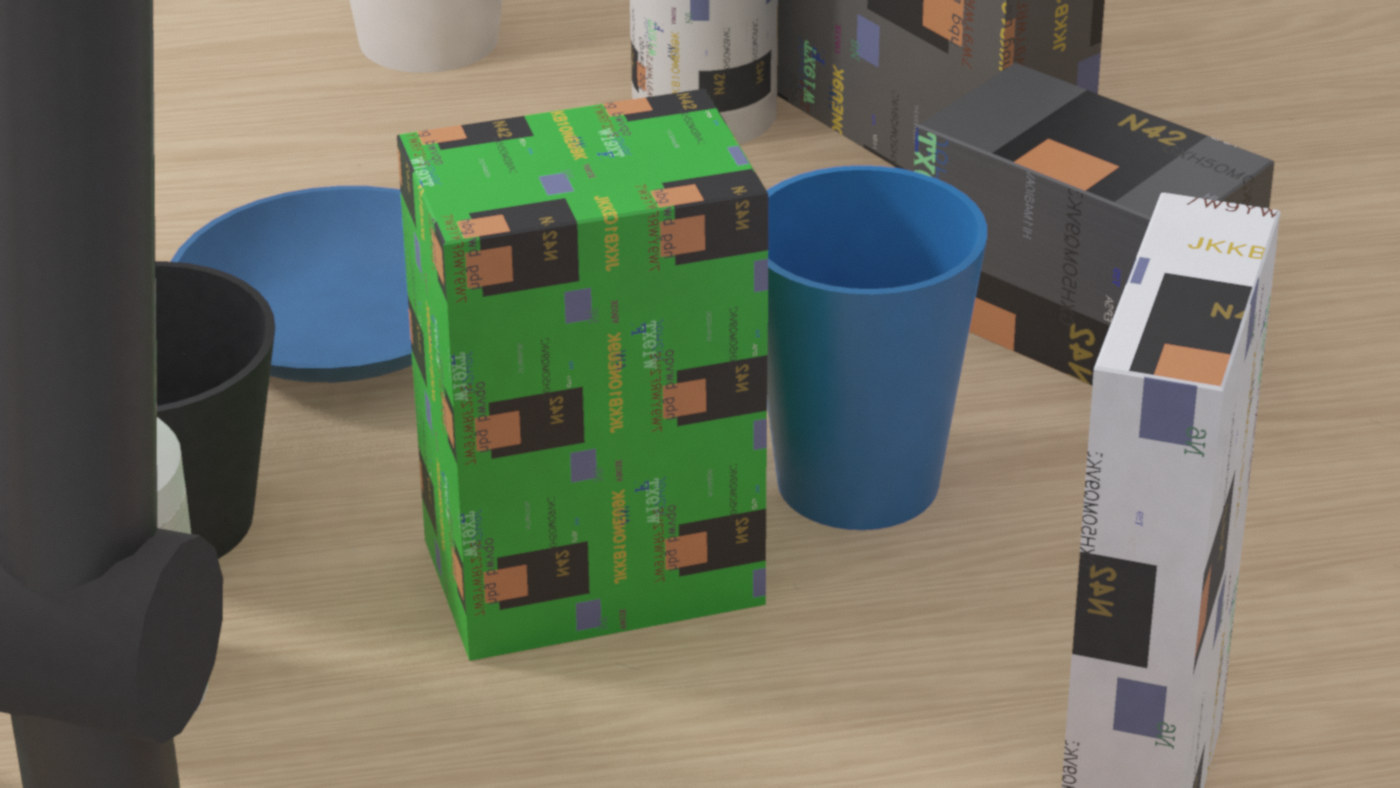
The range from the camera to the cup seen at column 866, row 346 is 103 cm.
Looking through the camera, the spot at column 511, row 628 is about 102 cm away.
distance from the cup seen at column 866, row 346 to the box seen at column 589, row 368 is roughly 10 cm
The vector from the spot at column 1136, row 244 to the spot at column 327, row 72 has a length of 40 cm.
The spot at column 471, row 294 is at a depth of 95 cm.
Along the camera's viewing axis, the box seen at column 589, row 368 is 97 cm out.
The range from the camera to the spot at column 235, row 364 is 108 cm.
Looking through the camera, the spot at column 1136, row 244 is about 111 cm away.
